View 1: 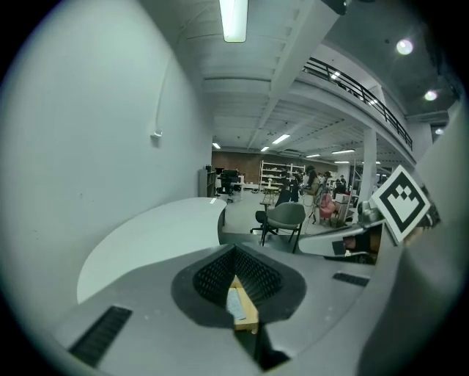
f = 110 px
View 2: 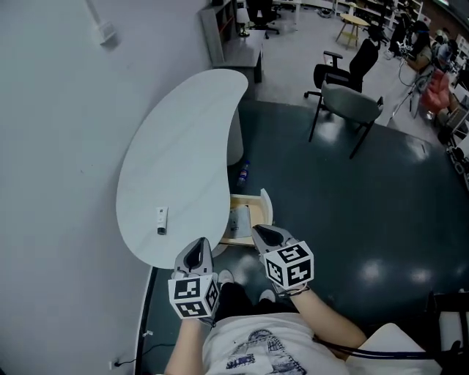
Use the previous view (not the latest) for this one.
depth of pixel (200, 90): 132 cm
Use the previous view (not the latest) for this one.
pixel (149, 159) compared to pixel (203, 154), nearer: Pixel (149, 159)
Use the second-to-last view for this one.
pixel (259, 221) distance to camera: 213 cm
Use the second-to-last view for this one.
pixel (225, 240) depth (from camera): 164 cm
